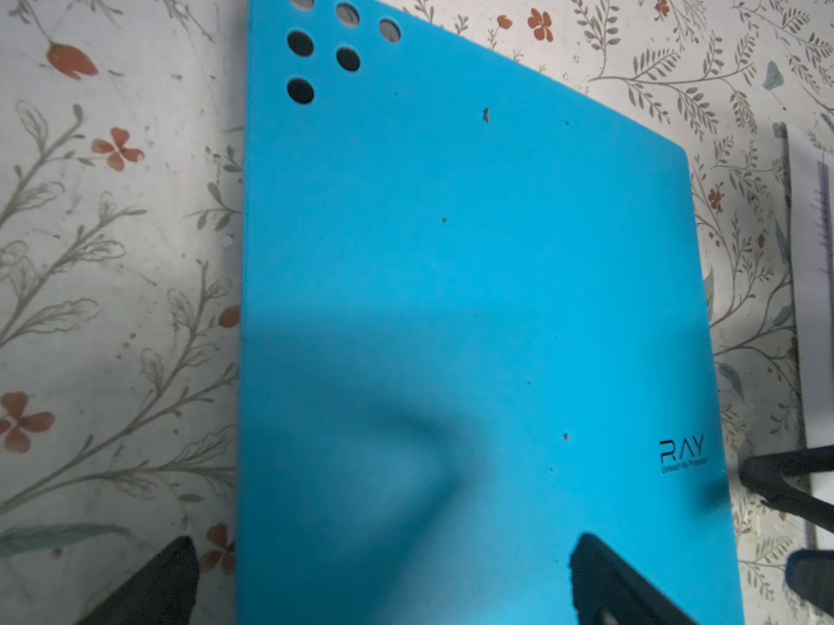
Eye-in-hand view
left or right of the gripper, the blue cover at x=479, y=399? right
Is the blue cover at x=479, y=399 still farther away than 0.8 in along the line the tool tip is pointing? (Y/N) Y
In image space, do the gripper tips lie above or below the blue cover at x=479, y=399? below
